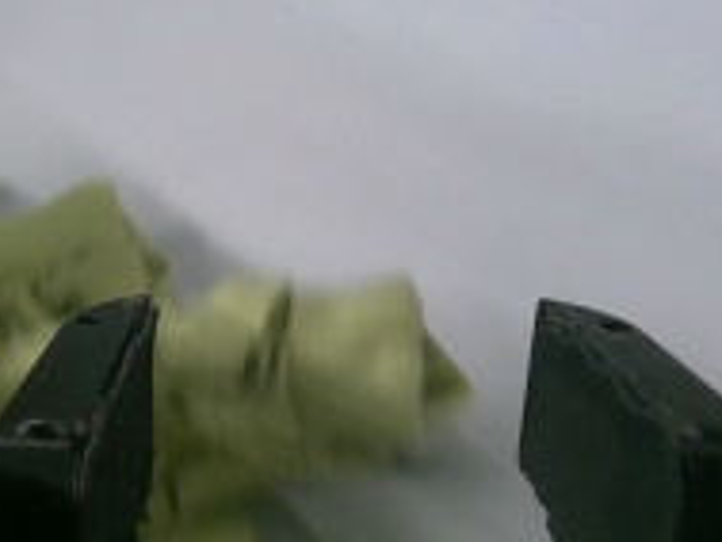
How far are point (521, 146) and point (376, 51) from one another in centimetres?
5.9

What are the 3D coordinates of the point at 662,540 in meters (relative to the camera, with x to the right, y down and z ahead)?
(0.026, 0.024, 0.076)

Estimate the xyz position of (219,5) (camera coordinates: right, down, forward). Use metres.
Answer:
(-0.050, -0.093, 0.289)

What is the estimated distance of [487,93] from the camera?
0.737ft

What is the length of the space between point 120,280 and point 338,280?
0.054 meters

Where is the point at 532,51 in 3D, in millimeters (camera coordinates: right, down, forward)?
(44, -58, 227)

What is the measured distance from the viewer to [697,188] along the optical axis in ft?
0.628

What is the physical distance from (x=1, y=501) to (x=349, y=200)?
0.157 metres

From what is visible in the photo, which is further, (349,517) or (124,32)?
(124,32)

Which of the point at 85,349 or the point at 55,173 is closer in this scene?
the point at 85,349

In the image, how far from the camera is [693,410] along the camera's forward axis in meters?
0.079

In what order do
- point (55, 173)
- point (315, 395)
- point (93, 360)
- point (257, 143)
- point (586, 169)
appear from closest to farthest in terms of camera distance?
1. point (93, 360)
2. point (315, 395)
3. point (586, 169)
4. point (257, 143)
5. point (55, 173)

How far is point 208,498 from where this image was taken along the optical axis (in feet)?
0.531

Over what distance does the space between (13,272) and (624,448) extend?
163 millimetres

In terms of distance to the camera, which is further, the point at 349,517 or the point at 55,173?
the point at 55,173

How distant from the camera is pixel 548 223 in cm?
19.7

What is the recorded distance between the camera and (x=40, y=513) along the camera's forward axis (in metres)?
0.068

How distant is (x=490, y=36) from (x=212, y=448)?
0.139 meters

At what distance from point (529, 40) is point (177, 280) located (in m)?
0.114

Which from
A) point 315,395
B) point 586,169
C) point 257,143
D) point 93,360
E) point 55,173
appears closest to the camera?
point 93,360

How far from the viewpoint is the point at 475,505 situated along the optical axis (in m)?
0.166

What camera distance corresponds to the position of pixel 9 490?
2.64 inches

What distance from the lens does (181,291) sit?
217 mm
